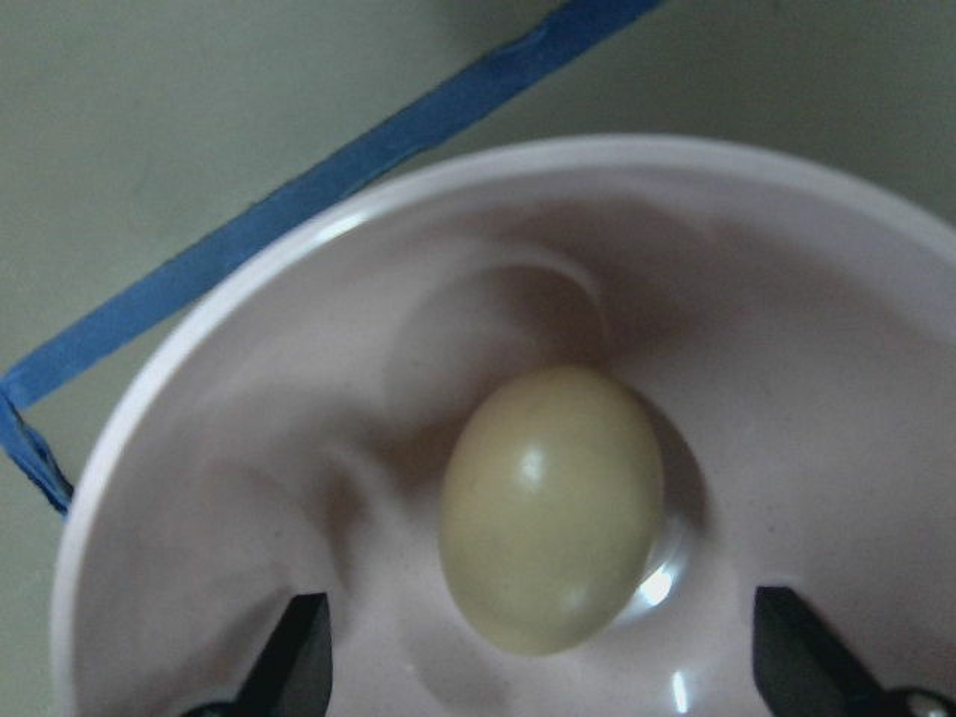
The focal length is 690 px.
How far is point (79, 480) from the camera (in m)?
0.163
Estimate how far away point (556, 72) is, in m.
0.142
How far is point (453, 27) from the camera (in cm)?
14.0
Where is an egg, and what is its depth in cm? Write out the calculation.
Pixel: (553, 489)
Edges: (551, 369), (551, 652)
Size in the image = 652 - 369 = 283 px
Real size: about 5.5 cm
Distance from the camera = focal length * real size / size in the image = 690 * 5.5 / 283 = 13.4 cm
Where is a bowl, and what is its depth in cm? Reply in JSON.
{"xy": [768, 298], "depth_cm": 13.8}
